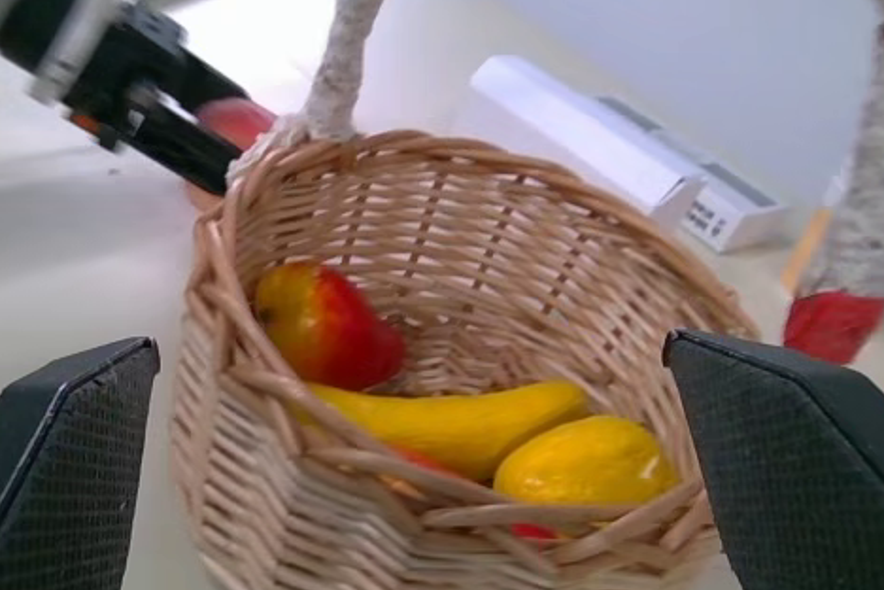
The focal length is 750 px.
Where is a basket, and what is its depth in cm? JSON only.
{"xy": [518, 275], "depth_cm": 32.6}
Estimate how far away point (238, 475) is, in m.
0.201
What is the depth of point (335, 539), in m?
0.185
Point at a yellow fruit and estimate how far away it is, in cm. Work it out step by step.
Location: (603, 458)
Edge pixels: (505, 460), (667, 460)
Span in the image = 667 - 505 = 162 px
True span ≈ 5.6 cm
Distance from the camera = focal length · true span / span in the image = 750 · 5.6 / 162 = 25.9 cm
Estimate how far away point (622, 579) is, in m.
0.177
